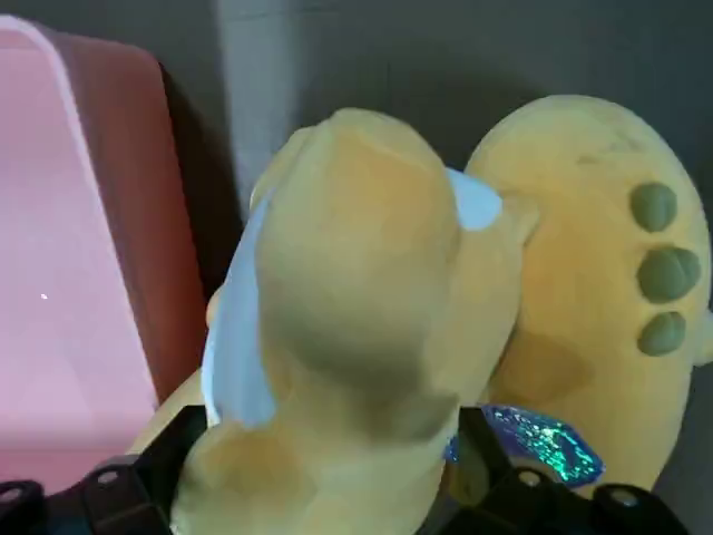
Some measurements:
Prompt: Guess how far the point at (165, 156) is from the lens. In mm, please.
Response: The point at (165, 156) appears at a camera distance of 224 mm.

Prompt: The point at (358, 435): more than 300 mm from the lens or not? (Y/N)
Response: N

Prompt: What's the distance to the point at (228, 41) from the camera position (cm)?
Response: From where the picture was taken, the point at (228, 41) is about 22.5 cm away.

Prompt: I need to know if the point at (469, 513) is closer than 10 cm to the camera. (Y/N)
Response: Y

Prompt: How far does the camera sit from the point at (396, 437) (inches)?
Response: The point at (396, 437) sits 5.0 in from the camera.

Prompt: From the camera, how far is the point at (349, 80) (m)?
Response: The camera sees the point at (349, 80) at a depth of 0.234 m.

